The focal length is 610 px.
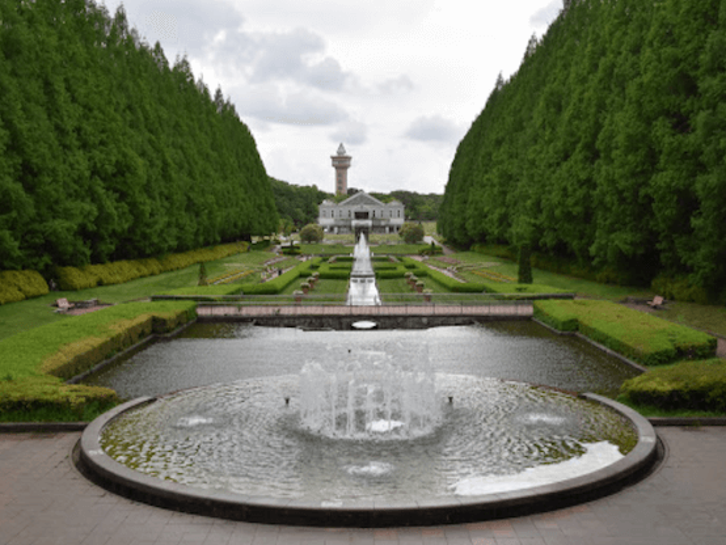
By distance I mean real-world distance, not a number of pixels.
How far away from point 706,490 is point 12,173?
22.4m

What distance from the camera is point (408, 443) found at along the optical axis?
9.03 meters

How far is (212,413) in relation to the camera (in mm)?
10607

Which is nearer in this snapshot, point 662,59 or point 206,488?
point 206,488

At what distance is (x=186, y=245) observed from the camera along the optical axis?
41.6 m

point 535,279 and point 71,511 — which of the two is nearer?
point 71,511

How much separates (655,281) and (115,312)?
20220 millimetres

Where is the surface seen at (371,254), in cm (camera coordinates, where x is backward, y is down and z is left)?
(-6214, -180, -86)

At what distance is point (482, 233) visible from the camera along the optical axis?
55.5 m

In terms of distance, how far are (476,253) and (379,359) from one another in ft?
136

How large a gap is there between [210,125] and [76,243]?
33.7 m

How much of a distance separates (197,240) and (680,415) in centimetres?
3846

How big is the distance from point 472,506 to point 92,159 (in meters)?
27.6

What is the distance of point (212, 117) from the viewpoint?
57.3 meters

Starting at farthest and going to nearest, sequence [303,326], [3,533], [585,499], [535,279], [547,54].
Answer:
[547,54] > [535,279] > [303,326] > [585,499] > [3,533]

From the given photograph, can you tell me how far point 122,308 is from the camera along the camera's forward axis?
18999 mm

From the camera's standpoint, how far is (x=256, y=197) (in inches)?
2585

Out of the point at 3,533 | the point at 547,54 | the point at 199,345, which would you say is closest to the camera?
the point at 3,533

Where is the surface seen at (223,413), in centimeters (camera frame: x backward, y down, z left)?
(-1061, 243, 241)

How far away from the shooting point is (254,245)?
70.7m

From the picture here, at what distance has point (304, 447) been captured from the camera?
29.1 feet

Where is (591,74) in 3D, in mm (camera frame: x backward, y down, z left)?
(-31360, -10175, -11716)

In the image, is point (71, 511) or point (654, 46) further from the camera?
point (654, 46)
